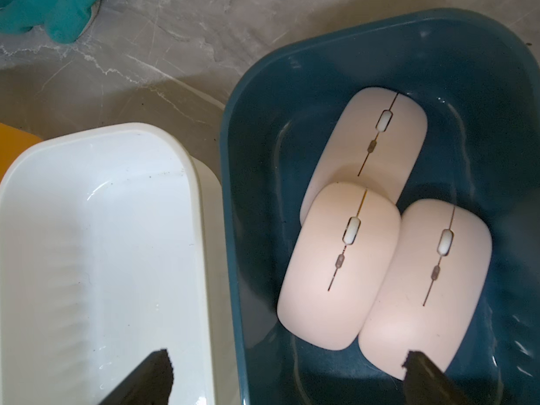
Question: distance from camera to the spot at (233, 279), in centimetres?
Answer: Roughly 16 cm.

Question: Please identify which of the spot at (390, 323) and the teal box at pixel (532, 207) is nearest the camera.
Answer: The teal box at pixel (532, 207) is closer.

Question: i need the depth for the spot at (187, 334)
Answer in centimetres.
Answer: The depth is 24 cm.

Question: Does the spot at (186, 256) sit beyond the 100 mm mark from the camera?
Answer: Yes

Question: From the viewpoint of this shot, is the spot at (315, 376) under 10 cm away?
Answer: No

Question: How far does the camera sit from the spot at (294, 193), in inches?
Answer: Somewhere near 9 in.

